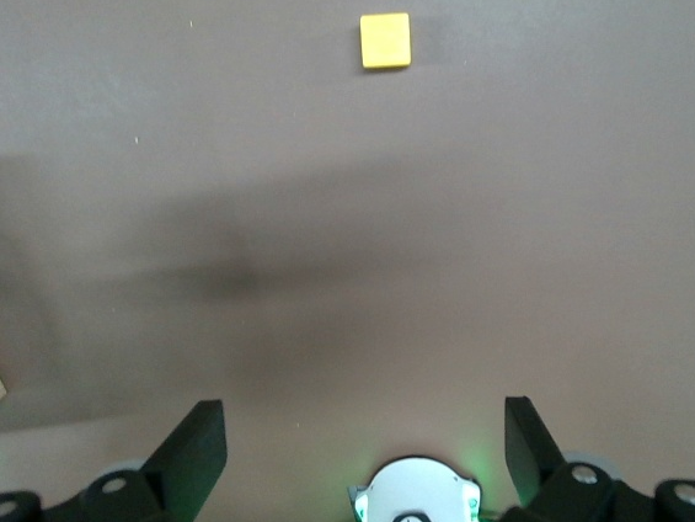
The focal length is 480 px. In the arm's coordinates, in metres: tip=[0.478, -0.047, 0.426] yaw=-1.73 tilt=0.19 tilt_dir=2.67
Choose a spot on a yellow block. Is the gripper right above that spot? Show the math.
Yellow block: pixel (384, 32)
Spot straight below the gripper: (404, 178)
Error right in the image ~ -0.019 m
Error up in the image ~ 0.160 m
Image right, in the arm's axes = (cos(yaw), sin(yaw)) = (cos(-1.73), sin(-1.73)) = (-0.159, -0.987)
Image up, in the arm's axes = (-sin(yaw), cos(yaw)) = (0.987, -0.159)
Move = error right * image right + error up * image up = -0.019 * (-0.159, -0.987) + 0.160 * (0.987, -0.159) = (0.161, -0.007) m
New position = tip + move = (0.478, -0.047) + (0.161, -0.007) = (0.639, -0.054) m
Distance to move = sqrt(0.161**2 + (-0.007)**2) = 0.161 m
Lined up (within 0.02 m)? 0.161 >= 0.02, so no
